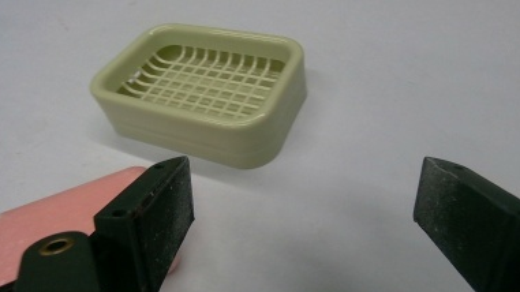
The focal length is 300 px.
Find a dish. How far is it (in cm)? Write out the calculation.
Pixel: (201, 93)
Endpoints: (106, 64), (297, 111)
Apparent size = sqrt((297 - 106)^2 + (111 - 64)^2) = 197 px
Real size: about 12.6 cm
Depth = focal length * real size / apparent size = 300 * 12.6 / 197 = 19.2 cm
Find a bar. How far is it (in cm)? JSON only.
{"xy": [52, 219], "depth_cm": 13.1}
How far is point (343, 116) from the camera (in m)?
0.189
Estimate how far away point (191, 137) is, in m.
0.166
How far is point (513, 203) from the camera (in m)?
0.068
